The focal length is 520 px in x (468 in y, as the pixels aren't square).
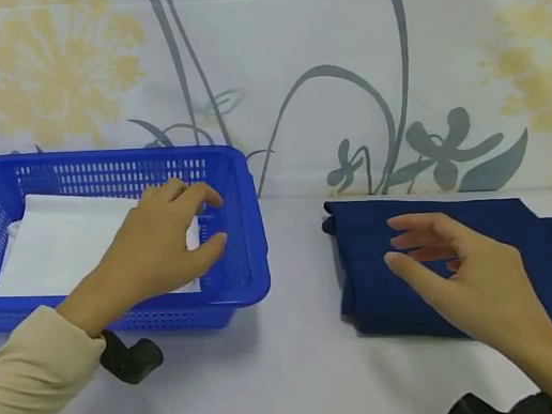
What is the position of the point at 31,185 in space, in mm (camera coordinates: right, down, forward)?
(-329, -30, 652)

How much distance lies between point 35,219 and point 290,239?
1.082 feet

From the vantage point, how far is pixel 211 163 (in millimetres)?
686

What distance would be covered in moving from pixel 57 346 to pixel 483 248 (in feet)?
1.055

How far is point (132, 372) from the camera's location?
386 millimetres

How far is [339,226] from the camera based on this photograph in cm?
66.0

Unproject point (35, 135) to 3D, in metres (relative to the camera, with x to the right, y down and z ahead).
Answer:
(-0.310, -0.101, 0.623)

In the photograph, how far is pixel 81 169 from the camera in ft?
2.161

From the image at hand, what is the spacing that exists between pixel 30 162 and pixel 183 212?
1.127ft

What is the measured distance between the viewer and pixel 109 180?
2.193 feet

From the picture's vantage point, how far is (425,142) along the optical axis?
0.713 m

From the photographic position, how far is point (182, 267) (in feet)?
1.320

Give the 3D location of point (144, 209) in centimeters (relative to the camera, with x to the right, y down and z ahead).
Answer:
(-11.1, 0.3, 43.1)

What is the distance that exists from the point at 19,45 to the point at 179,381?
0.438m

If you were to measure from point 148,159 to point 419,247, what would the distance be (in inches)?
13.66

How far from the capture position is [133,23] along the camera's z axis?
0.532m

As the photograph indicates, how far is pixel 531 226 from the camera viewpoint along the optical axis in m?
0.693
